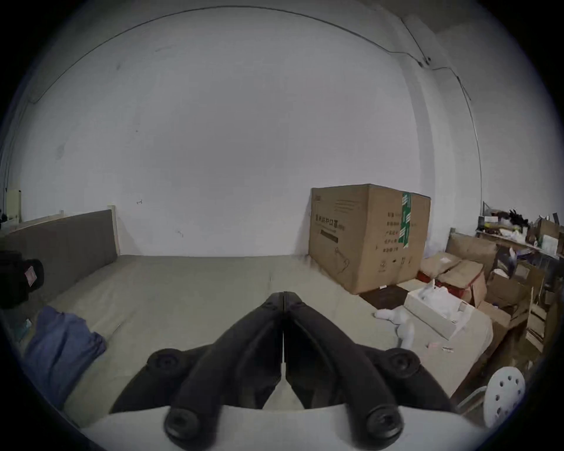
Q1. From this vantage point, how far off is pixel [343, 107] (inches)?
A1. 42.8 inches, roughly.

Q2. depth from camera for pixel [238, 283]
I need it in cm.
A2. About 74.8 centimetres.

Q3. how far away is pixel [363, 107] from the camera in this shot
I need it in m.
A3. That's 1.123 metres.

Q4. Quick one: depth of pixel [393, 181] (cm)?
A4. It's about 131.7 centimetres away.

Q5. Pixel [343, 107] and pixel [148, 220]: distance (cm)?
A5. Just about 172.8 centimetres.

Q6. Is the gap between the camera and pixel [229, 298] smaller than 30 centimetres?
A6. no

